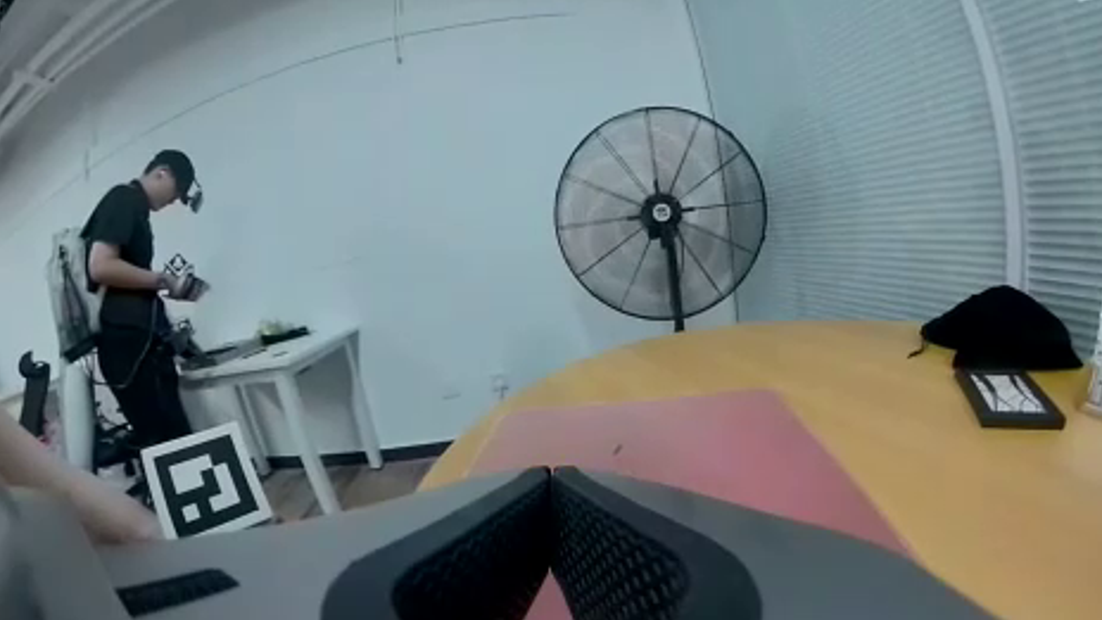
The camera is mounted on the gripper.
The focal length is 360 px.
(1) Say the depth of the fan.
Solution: About 1.22 metres.
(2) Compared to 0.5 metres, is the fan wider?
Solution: Yes.
